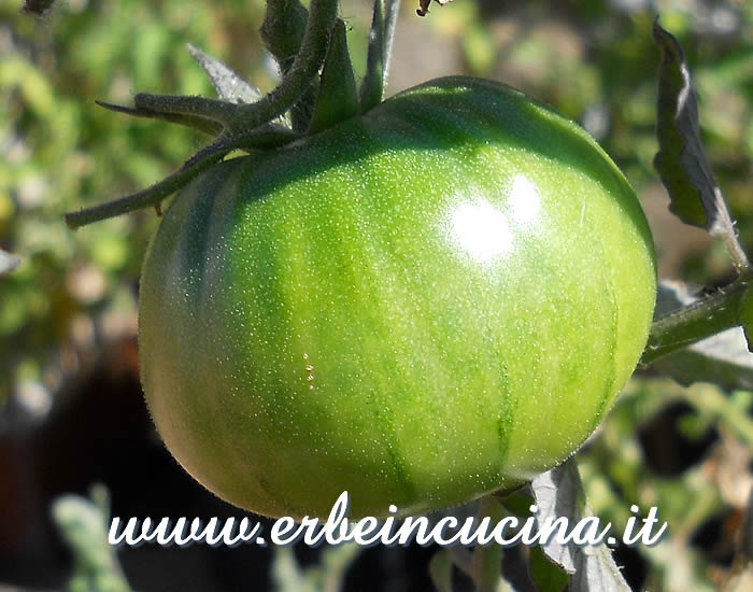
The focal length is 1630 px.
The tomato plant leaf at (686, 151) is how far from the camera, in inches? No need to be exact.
Its depth is about 11 inches.

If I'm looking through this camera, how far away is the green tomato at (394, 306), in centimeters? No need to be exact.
23 centimeters from the camera.

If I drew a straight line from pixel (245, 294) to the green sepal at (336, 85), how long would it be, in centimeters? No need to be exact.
It's about 4 centimeters.

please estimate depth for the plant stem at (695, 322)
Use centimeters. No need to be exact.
Maybe 26 centimeters.

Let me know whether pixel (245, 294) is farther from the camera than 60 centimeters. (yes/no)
no

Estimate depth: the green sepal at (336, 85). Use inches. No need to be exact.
I'd say 10 inches.

